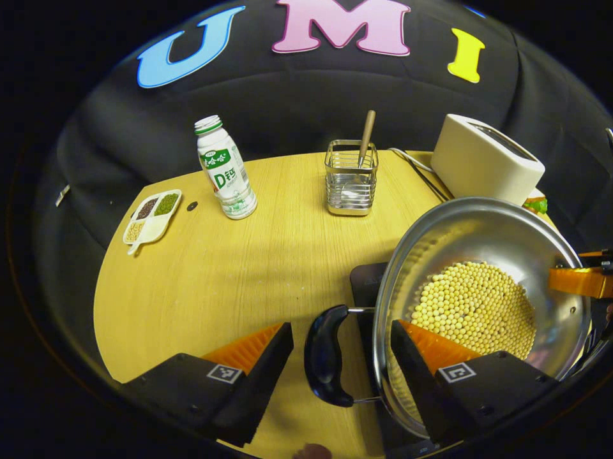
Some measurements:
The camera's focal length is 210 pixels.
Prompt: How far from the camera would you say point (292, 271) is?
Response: 10.4 inches.

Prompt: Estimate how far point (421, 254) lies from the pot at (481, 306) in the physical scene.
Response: 4.2 inches.

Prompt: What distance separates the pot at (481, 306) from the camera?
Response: 5.7 inches.

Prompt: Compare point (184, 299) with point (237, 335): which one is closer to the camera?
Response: Point (237, 335).

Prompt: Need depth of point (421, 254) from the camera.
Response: 6.7 inches.

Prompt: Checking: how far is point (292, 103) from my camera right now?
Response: 17.3 inches.

